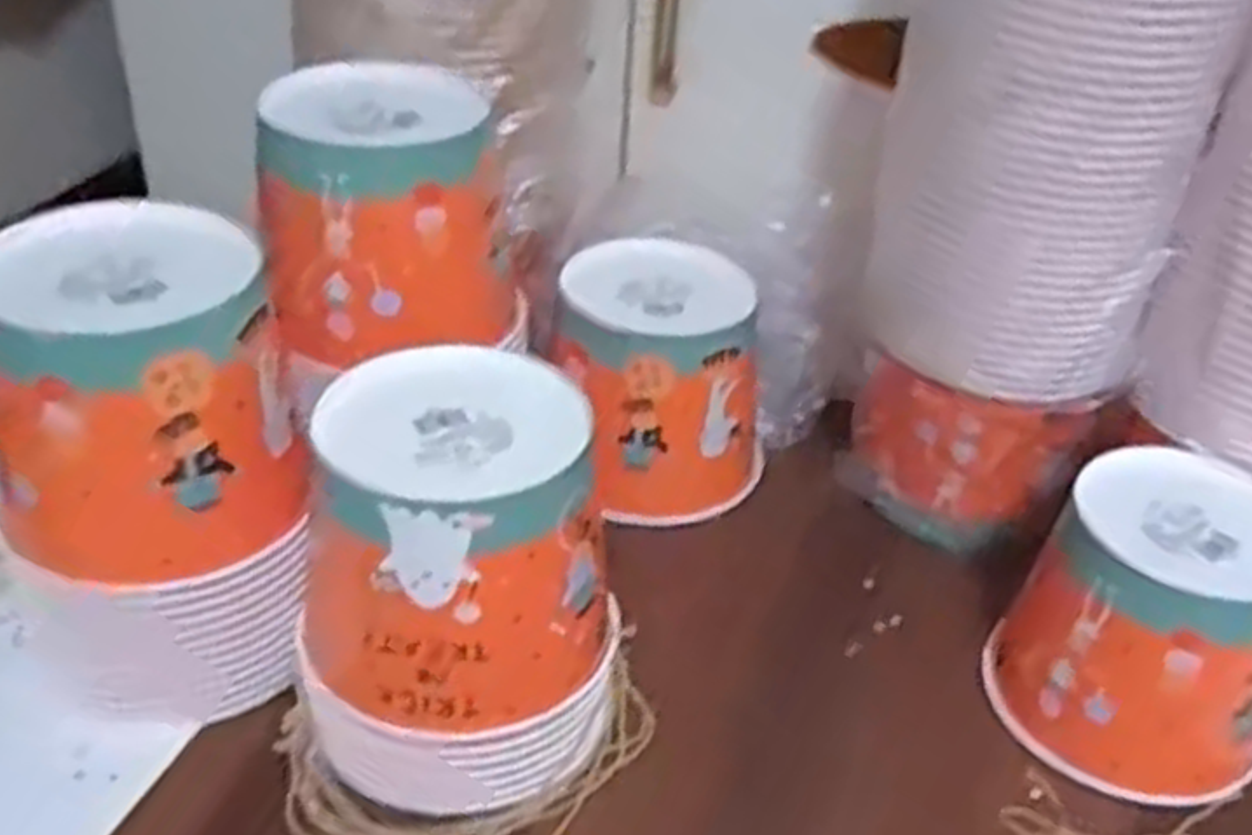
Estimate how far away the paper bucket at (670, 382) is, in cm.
84.2
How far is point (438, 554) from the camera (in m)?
0.555
